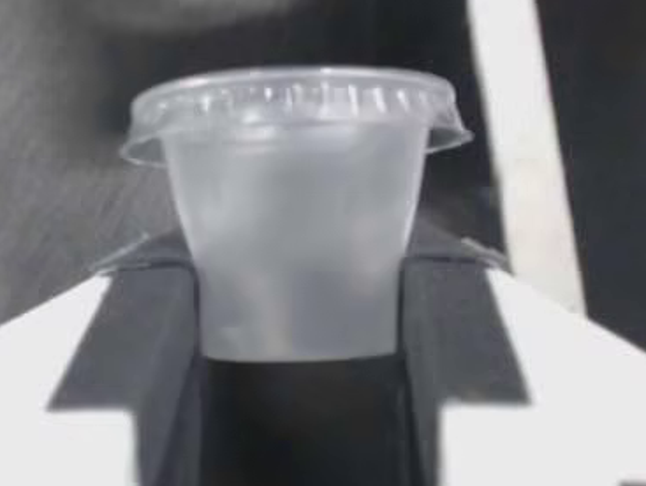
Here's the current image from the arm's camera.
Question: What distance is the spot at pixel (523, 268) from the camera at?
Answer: 16.3 cm

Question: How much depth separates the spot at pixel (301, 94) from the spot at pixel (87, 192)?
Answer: 8.2 cm

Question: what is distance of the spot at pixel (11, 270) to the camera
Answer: 18.0 cm

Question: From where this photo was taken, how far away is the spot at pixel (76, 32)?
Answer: 19.4 cm

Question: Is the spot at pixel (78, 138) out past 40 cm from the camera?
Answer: No

